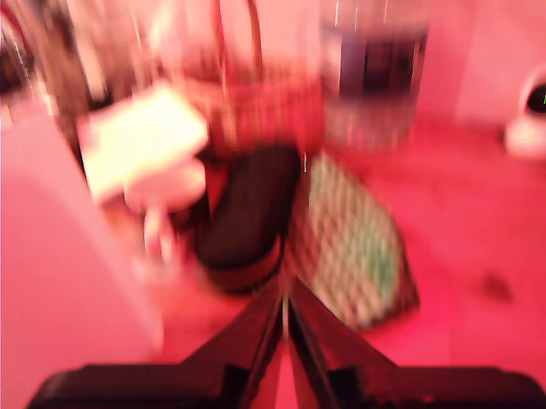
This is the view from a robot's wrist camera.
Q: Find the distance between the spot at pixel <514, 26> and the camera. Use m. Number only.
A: 0.550
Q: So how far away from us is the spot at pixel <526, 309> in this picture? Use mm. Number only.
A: 339
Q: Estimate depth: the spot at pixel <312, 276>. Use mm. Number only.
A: 364
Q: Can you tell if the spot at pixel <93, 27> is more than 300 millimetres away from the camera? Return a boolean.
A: true
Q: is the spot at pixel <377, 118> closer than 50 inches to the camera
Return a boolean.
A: true
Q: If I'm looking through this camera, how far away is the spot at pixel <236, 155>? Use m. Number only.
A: 0.532
